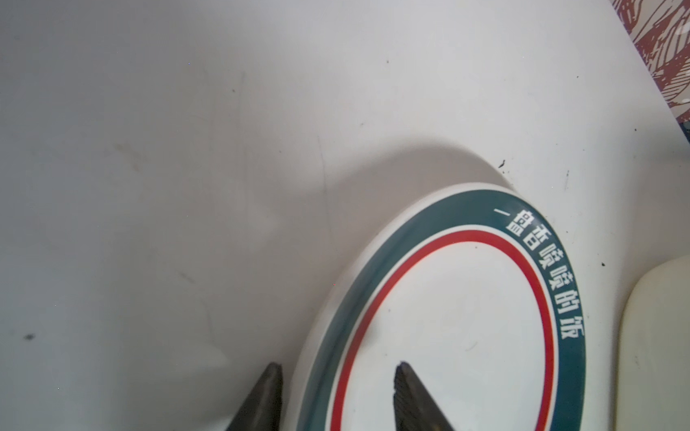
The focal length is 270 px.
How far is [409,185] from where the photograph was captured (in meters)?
0.13

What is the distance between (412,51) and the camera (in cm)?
12.8

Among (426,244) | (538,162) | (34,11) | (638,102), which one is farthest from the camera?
(638,102)

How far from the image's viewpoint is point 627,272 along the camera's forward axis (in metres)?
0.23

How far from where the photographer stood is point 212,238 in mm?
87

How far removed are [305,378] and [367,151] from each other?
0.08 metres

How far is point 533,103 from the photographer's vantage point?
175mm

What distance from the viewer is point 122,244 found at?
7.6 cm

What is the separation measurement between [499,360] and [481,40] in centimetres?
16.0

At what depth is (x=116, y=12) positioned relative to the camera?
0.08 meters

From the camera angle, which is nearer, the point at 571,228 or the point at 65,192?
the point at 65,192

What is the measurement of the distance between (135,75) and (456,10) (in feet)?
0.48

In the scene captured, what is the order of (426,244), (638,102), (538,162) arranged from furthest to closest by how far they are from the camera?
(638,102)
(538,162)
(426,244)

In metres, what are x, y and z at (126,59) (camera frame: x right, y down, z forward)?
(-0.063, -0.042, 0.077)

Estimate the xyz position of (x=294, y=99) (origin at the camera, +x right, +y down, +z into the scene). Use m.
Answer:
(-0.019, -0.040, 0.101)

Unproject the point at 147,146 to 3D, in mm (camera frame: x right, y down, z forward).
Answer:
(-58, -19, 79)

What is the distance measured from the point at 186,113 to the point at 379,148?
0.07 m

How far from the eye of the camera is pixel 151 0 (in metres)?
0.08

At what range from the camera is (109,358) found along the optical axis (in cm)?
7.4

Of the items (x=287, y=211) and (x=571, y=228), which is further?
(x=571, y=228)

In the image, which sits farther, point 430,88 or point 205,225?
point 430,88

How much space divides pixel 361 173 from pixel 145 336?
0.09 meters

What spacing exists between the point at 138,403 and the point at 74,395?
0.01m
